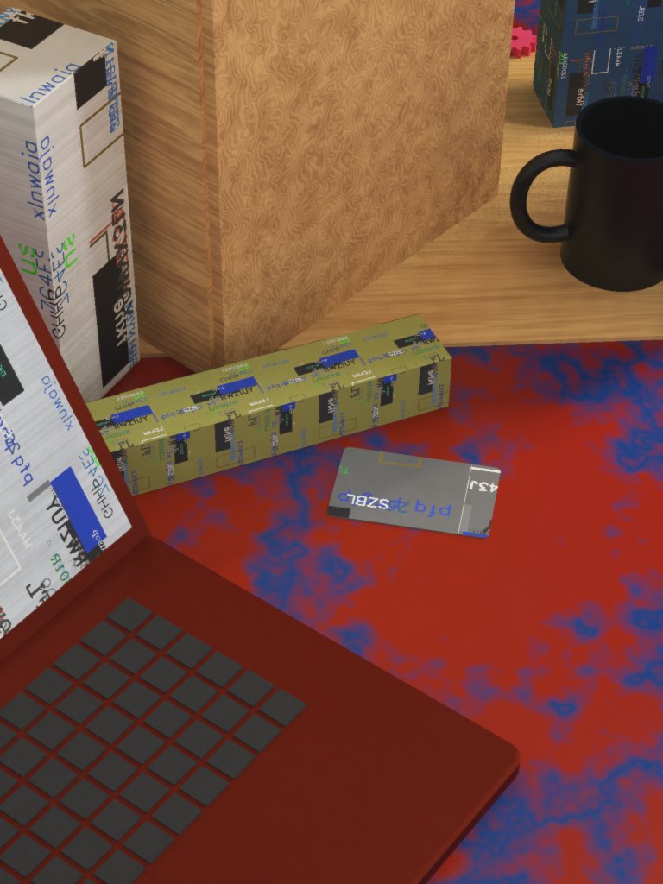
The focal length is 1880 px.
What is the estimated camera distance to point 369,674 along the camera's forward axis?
89.7 centimetres

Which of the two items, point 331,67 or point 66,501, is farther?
point 331,67

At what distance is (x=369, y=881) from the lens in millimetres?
812

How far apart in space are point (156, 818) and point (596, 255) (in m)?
0.461

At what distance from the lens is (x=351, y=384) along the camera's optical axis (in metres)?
1.014

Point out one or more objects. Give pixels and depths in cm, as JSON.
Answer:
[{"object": "card", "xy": [414, 492], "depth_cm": 100.5}]

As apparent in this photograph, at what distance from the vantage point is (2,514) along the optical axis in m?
0.900

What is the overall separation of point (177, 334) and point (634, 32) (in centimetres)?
38.2

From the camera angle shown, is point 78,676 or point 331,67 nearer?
point 78,676

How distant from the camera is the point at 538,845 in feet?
2.759

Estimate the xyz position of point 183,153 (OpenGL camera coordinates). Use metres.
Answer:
(-0.076, 0.149, -0.971)

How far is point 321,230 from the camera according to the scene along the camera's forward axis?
1.064 m

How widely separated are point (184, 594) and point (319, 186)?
0.251m

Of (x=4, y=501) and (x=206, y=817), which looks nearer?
(x=206, y=817)

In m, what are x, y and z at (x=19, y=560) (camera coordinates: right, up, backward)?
(-0.150, -0.057, -0.907)

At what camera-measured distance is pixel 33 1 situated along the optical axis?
992 mm

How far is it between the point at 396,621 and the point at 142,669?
0.130 meters

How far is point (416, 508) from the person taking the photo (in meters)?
0.996
